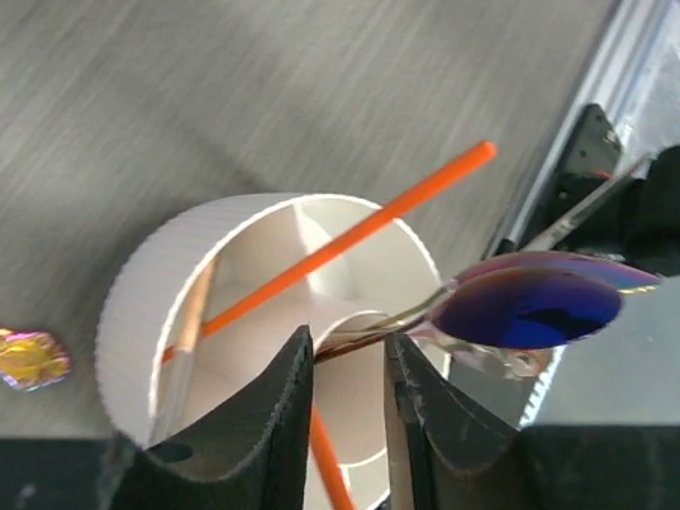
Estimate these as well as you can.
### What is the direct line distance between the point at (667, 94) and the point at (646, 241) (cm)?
28.1 centimetres

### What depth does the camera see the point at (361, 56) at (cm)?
36.1 centimetres

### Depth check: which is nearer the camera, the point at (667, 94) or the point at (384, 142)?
The point at (384, 142)

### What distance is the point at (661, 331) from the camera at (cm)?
64.7 centimetres

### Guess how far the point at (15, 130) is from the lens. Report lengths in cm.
25.5 centimetres

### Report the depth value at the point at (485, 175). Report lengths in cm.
44.1 centimetres

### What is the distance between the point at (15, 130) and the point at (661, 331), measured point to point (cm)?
65.0 centimetres

